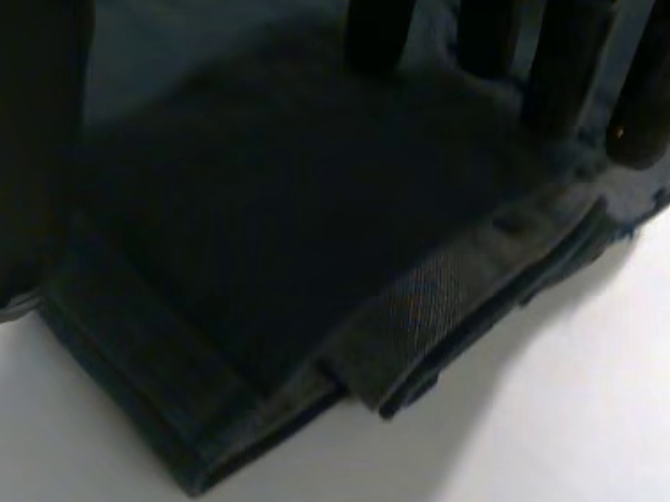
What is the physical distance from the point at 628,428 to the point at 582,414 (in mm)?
16

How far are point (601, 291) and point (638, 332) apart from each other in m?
0.018

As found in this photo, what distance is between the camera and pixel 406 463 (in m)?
0.153

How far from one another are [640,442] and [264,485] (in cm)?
11.5

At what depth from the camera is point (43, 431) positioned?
0.123 m

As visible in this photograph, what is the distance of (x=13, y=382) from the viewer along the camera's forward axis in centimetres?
12.7

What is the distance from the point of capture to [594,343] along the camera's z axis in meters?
0.215

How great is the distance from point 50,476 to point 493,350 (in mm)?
118

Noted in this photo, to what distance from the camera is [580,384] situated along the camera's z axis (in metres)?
0.198

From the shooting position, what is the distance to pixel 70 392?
12.9cm

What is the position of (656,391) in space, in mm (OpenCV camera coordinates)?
(100, 44, 211)

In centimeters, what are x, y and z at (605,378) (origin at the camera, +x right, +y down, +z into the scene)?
(8.1, 3.8, 20.5)

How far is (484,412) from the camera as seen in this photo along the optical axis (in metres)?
0.174

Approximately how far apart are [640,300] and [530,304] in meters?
0.058

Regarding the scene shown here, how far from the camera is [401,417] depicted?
160 mm

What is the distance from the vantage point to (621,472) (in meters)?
0.179

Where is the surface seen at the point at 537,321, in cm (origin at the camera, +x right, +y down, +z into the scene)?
(6.2, 2.2, 21.0)
